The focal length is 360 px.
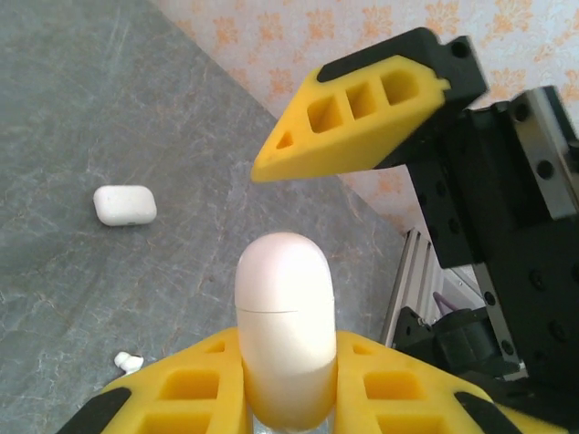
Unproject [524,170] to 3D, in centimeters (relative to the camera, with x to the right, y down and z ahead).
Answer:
(8.2, -1.6, 12.5)

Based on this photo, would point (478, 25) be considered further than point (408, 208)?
No

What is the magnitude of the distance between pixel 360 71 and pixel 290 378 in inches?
3.61

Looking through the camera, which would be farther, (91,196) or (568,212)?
(91,196)

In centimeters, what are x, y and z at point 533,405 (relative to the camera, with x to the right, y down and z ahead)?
(7.5, 5.8, 11.0)

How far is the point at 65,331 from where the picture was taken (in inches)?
11.41

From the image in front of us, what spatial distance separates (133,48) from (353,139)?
54.8 cm

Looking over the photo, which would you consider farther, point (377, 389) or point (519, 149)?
point (519, 149)

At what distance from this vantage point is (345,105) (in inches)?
4.42

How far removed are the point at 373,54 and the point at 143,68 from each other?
0.510 m

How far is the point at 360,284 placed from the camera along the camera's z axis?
0.534m

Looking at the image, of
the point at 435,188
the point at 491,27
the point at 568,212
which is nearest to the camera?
the point at 568,212

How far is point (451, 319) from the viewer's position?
16.18 inches

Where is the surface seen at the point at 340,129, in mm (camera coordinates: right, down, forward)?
(16, -28, 113)

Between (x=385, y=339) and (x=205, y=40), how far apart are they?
627 millimetres

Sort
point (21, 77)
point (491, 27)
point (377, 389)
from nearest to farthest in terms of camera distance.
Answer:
point (377, 389) → point (21, 77) → point (491, 27)

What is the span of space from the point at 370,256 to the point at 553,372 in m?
0.472

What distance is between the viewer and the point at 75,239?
335mm

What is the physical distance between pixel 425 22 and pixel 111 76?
0.464 meters

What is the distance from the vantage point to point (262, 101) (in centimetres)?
71.5

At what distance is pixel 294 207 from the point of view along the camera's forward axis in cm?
54.6

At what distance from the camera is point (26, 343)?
0.271 m

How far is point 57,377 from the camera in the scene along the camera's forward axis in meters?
0.271
